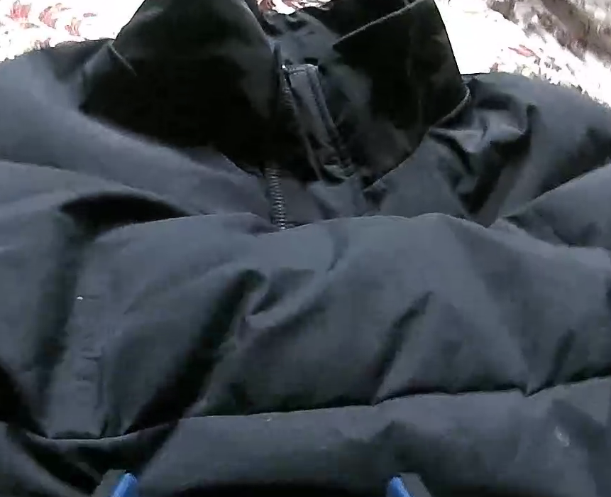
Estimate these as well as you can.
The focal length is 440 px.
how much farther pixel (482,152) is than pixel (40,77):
2.6 in
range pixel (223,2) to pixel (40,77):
3.6 in
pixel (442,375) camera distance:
4.3 in
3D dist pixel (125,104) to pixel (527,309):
7.3 in
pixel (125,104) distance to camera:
7.3 in
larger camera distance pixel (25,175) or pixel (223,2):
Pixel (223,2)
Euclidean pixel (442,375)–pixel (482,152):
6.6 in
